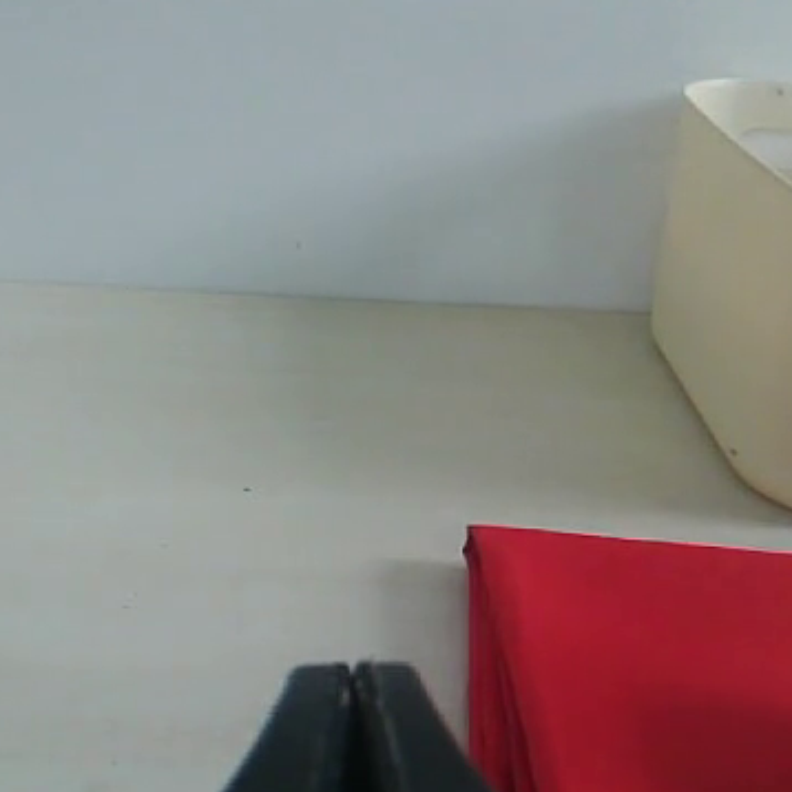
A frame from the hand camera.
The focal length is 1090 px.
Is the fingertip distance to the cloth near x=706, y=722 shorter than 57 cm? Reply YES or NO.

YES

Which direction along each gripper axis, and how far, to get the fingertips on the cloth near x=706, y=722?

right by 11.4 cm, down by 13.2 cm and forward by 19.7 cm

